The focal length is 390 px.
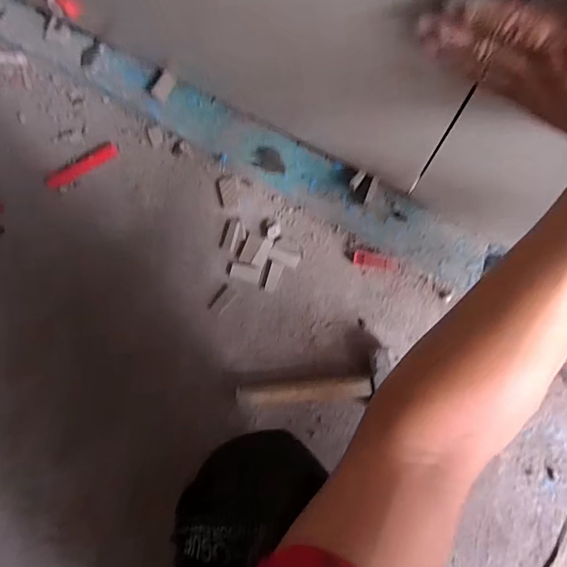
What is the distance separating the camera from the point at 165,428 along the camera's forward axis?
724mm

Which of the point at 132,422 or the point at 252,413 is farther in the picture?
the point at 132,422

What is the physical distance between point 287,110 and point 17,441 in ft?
2.351

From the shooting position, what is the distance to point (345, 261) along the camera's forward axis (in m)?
0.638

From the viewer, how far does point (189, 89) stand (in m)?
0.655

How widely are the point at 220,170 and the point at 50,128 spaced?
1.115 ft

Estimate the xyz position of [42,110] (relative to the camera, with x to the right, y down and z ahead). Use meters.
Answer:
(-0.453, -0.325, 0.734)

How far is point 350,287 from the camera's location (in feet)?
2.085

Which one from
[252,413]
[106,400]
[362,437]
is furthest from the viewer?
[106,400]

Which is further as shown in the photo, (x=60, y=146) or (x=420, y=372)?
(x=60, y=146)

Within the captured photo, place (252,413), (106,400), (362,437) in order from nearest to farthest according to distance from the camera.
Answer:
(362,437), (252,413), (106,400)

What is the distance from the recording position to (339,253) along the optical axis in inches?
25.23

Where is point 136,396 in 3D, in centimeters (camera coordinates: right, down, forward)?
(-26.8, 20.6, 71.1)

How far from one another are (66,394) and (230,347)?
0.302 meters

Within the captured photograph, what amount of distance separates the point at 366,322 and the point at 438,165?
258mm

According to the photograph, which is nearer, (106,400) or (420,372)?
(420,372)

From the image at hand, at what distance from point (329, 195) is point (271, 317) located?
219mm

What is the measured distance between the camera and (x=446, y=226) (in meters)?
0.584

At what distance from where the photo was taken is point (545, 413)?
58.3 centimetres

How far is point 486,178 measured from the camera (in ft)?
1.791

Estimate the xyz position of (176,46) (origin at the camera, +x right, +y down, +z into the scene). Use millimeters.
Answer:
(-178, -391, 646)

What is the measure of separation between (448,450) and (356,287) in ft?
1.311

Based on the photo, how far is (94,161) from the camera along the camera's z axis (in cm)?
70.3
